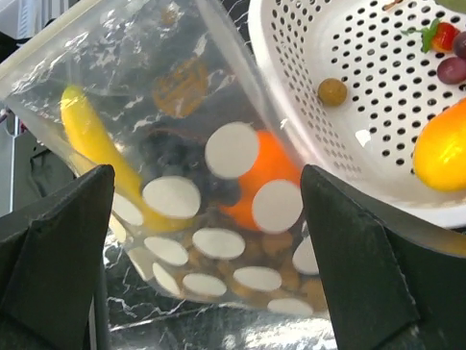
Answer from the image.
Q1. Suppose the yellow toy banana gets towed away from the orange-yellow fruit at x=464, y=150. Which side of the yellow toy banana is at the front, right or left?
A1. left

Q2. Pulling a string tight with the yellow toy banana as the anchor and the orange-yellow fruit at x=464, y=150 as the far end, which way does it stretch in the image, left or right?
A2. right

